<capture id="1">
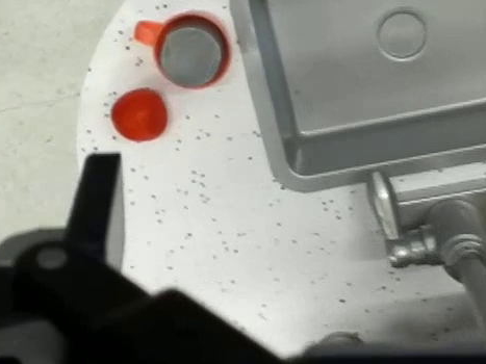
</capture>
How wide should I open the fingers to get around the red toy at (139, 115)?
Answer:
about 1.7 in
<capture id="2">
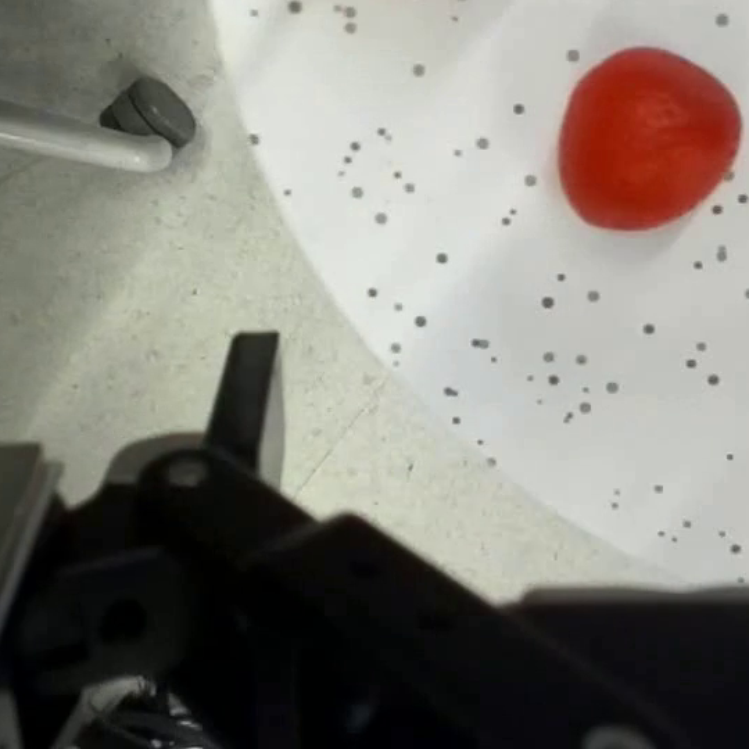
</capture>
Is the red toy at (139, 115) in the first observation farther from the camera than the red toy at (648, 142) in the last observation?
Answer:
yes
